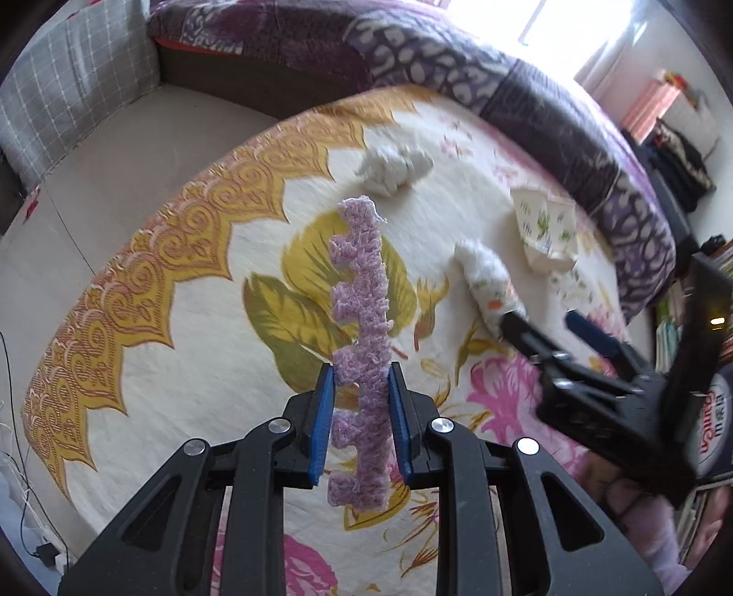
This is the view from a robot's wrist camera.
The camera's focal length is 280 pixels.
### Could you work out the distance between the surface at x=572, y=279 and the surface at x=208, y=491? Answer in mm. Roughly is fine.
353 millimeters.

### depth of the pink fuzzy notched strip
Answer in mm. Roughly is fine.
125 millimeters.

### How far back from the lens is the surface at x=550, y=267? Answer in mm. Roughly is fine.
226 millimeters.

